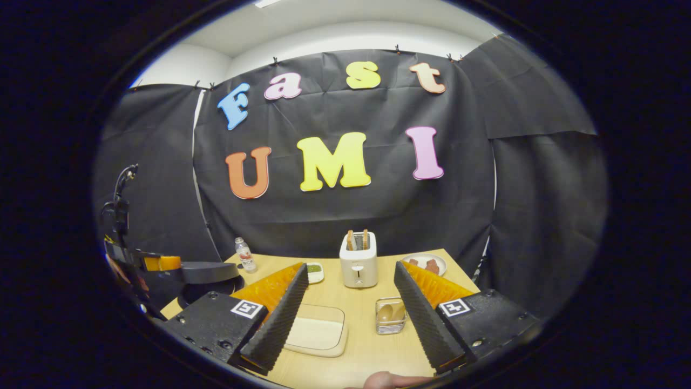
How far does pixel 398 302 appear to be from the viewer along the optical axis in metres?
0.343

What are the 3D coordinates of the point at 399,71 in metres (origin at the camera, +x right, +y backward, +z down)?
(0.328, -0.780, -0.920)

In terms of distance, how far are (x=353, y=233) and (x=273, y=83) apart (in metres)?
1.099

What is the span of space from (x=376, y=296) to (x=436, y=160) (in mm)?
768

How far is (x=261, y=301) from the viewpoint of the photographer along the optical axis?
2.98 inches

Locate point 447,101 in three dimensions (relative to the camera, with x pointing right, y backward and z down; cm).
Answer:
(60.2, -75.7, -66.2)

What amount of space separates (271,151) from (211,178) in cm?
45.5

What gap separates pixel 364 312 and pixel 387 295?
108 millimetres

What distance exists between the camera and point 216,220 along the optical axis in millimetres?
875

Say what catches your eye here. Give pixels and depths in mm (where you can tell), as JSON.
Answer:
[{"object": "chopstick holder", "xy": [390, 315], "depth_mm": 323}, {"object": "rice cooker", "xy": [204, 291]}]

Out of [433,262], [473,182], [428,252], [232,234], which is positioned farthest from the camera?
[232,234]

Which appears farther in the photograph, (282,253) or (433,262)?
(282,253)

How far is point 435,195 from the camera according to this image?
82.0 centimetres

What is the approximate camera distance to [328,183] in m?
0.865

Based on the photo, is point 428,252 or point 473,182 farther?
point 473,182

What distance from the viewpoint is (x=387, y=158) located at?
0.829 m

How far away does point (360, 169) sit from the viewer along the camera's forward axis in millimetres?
851

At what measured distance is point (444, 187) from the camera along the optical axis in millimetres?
812
